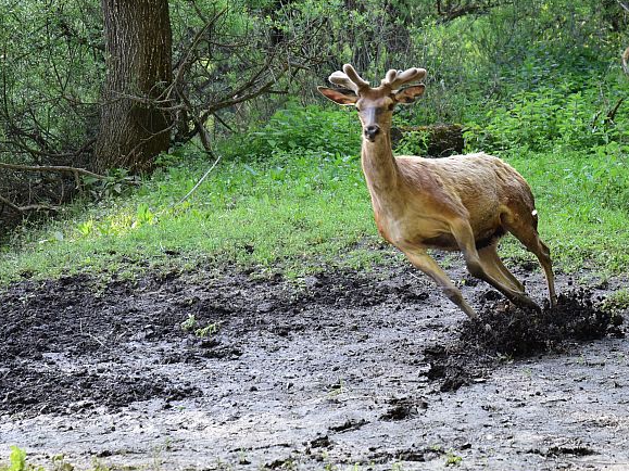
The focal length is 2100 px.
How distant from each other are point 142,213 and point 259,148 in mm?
7749

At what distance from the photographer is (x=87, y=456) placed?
35.0 feet

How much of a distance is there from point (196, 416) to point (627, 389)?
2564 millimetres

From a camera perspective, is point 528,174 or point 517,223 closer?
point 517,223

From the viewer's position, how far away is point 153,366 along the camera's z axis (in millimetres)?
15118

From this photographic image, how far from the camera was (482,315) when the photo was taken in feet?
50.0

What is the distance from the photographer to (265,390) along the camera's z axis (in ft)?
44.6

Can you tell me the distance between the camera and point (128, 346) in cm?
1631

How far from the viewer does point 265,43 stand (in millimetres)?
37526

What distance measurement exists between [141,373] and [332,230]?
8.81 metres

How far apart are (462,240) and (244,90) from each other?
21.1 m

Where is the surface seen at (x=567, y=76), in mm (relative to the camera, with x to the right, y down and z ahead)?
(4743, -2982, 39249)

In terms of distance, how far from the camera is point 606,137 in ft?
97.1

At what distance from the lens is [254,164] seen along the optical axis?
32.8 m

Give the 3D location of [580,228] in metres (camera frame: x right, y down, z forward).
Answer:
(2.80, -0.07, 22.02)

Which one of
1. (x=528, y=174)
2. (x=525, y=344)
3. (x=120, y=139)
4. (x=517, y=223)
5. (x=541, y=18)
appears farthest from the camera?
(x=541, y=18)

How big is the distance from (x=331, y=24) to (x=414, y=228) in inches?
1004

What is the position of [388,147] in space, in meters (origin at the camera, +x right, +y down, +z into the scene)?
(0.53, -0.63, 15.01)

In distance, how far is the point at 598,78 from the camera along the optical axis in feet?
125

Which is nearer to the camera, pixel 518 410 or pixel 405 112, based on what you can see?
pixel 518 410

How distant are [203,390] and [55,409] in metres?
1.22

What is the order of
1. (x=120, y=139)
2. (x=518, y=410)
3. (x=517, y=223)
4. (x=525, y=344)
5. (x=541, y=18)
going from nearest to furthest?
(x=518, y=410), (x=525, y=344), (x=517, y=223), (x=120, y=139), (x=541, y=18)
